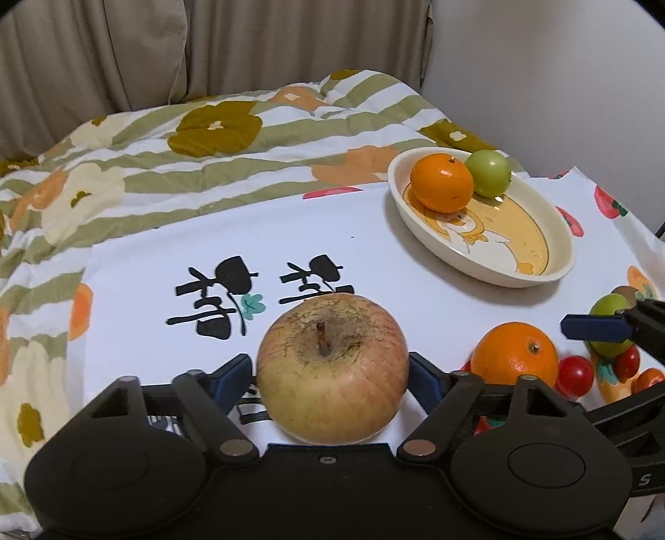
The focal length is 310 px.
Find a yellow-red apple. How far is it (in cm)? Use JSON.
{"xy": [332, 369], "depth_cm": 11.6}
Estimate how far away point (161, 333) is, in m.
0.184
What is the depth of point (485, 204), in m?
0.296
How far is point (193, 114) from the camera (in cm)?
74.3
